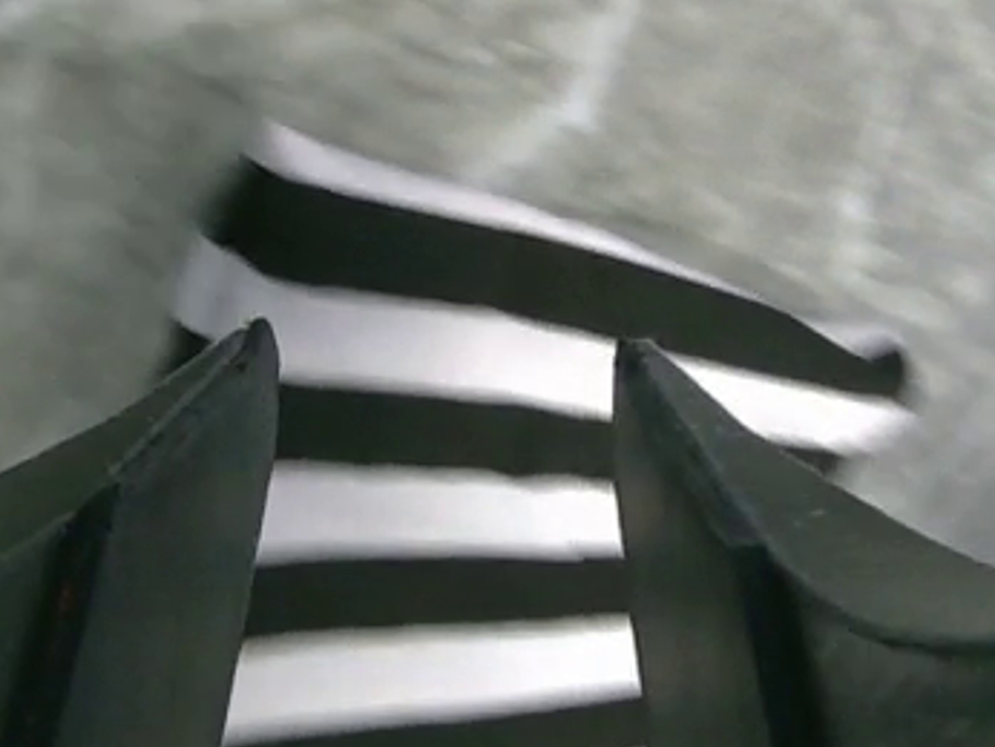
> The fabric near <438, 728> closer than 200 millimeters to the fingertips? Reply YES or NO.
YES
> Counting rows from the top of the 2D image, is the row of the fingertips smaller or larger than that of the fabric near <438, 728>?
smaller
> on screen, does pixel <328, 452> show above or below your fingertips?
below
